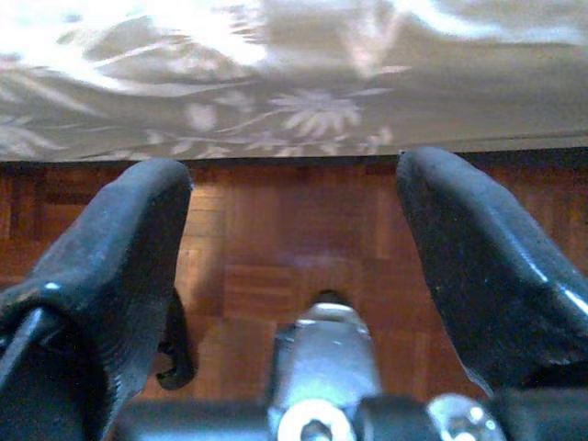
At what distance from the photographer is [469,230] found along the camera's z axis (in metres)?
0.07

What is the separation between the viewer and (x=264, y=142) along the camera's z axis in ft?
1.45

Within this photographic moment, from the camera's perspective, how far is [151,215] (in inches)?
2.74

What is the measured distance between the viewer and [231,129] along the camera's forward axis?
0.41 metres

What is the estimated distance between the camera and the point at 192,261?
0.70 m

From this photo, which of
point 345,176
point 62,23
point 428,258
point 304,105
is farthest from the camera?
point 345,176

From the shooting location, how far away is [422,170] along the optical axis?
8.5 centimetres

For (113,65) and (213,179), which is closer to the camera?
(113,65)

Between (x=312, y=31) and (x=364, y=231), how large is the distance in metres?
0.43

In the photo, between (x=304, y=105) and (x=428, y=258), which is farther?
(x=304, y=105)

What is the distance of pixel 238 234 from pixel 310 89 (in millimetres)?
405

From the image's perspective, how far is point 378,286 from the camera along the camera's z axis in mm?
663

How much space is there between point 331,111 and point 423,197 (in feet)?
0.98

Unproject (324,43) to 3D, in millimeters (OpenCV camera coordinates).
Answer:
(24, -131, 280)

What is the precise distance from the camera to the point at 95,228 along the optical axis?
0.06 meters

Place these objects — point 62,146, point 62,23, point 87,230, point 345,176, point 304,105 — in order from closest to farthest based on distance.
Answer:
point 87,230 → point 62,23 → point 304,105 → point 62,146 → point 345,176

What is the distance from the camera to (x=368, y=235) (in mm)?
660

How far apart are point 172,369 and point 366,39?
2.124 feet

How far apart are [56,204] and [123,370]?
80.1 centimetres

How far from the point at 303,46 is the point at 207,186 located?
0.44 m

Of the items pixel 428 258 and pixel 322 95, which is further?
pixel 322 95

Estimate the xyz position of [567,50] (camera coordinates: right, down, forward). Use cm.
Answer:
(19.8, -12.0, 26.6)

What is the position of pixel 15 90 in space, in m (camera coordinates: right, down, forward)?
(-0.246, -0.112, 0.329)
